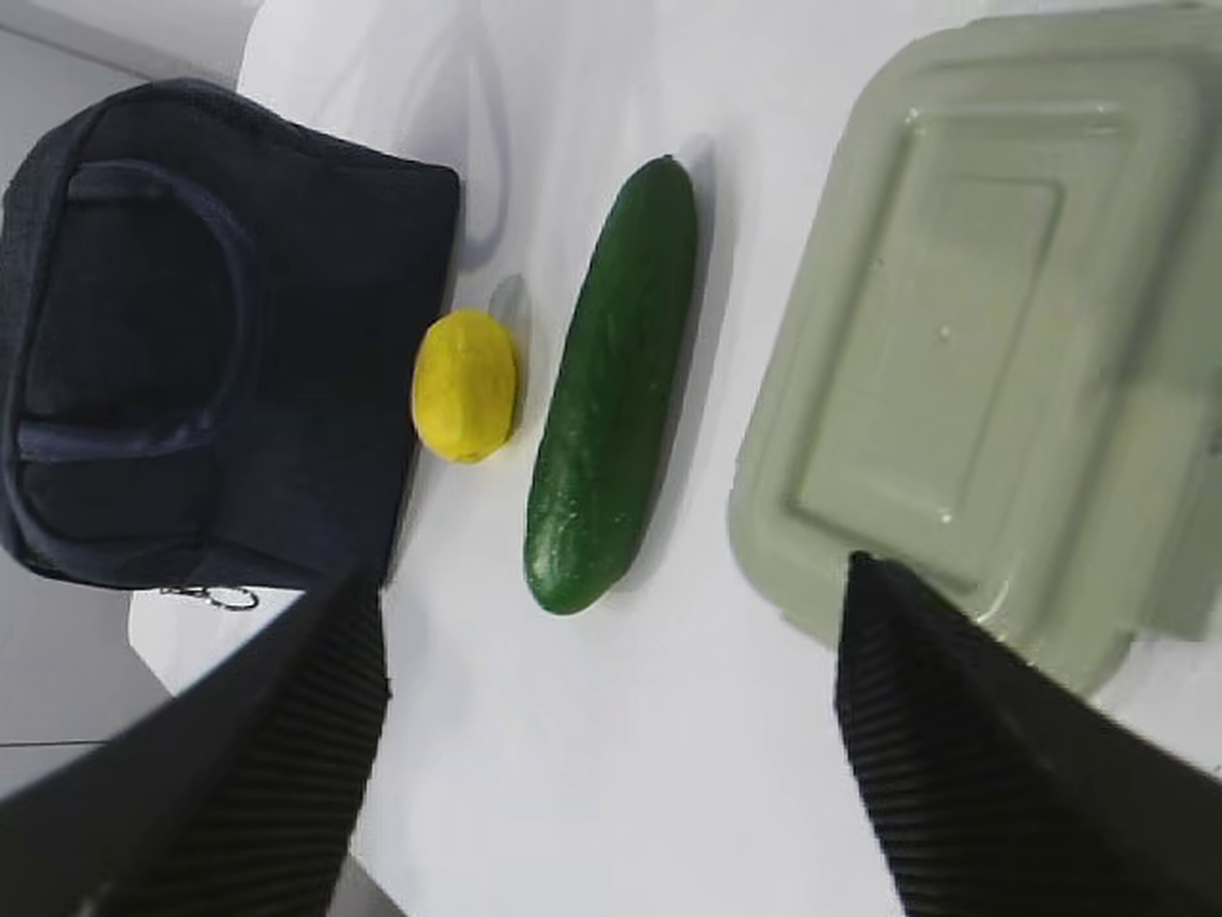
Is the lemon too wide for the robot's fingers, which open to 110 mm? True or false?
False.

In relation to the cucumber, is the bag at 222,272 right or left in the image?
Left.

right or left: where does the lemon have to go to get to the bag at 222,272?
Left.

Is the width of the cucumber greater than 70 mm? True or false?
False.

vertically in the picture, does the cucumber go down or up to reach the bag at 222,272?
Up.

